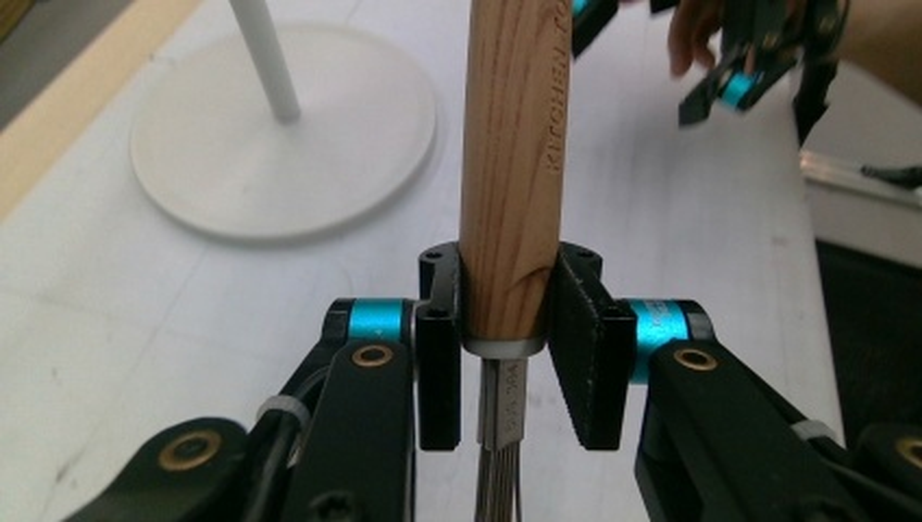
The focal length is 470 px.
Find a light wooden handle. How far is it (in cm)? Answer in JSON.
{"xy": [520, 27], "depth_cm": 8.6}
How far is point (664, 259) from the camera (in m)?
0.303
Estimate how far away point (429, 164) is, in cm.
33.1
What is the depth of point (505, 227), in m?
0.094
